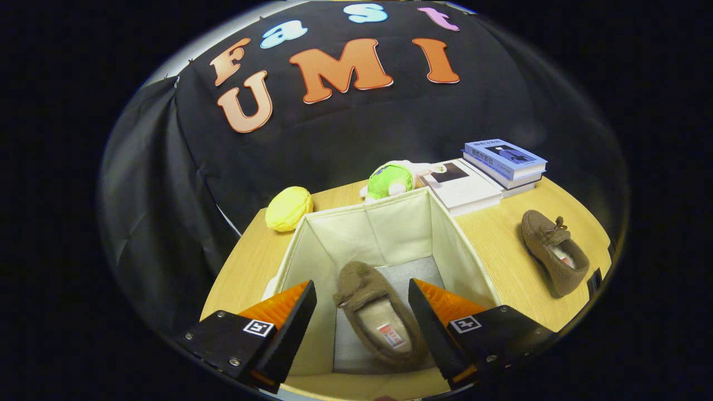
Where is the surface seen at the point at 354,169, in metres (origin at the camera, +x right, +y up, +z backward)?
(-0.030, 0.188, -0.756)

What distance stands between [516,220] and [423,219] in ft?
0.903

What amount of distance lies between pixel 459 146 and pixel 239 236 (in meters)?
1.341

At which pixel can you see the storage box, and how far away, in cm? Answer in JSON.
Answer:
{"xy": [385, 223], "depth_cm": 26.8}

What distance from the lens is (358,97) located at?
578 mm

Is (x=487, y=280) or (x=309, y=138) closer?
(x=487, y=280)

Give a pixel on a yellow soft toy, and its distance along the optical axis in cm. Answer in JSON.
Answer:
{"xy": [287, 208], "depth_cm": 51.9}

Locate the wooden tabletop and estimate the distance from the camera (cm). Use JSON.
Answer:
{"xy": [501, 250], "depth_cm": 27.2}

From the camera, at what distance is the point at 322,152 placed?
27.85 inches

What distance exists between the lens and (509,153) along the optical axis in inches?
15.00

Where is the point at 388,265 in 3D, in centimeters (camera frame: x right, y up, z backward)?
(5.1, -12.8, -33.1)

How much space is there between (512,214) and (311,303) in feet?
1.525

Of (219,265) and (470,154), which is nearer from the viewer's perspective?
(470,154)

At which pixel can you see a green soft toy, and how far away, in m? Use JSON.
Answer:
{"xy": [392, 179], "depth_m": 0.424}

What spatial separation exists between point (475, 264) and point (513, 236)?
27.7 centimetres

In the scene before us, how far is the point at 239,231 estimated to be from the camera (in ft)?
3.099

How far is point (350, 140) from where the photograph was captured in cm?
68.3

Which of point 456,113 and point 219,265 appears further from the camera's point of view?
point 219,265

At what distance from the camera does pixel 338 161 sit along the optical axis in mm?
733

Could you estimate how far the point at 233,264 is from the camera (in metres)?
0.469

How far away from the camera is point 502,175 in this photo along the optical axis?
36.8cm
